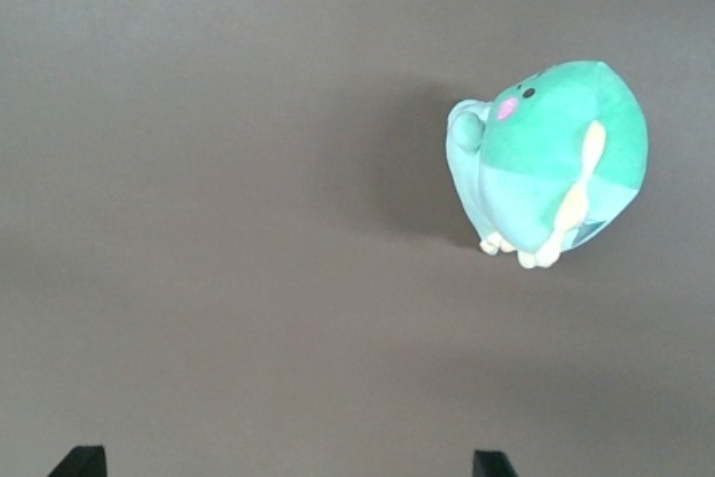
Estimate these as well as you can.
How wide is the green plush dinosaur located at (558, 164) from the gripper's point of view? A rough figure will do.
~109 mm
